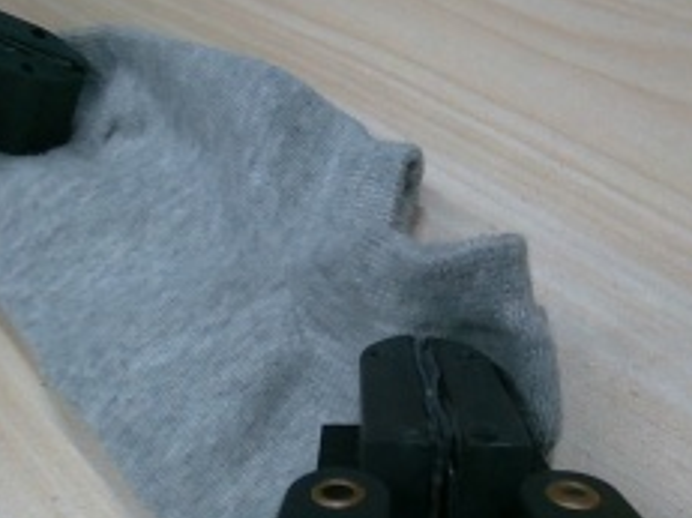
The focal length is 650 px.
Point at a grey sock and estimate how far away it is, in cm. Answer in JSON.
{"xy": [196, 259], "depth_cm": 13.5}
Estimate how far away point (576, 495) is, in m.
0.072
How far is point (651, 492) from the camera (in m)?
0.110
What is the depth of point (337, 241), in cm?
11.4
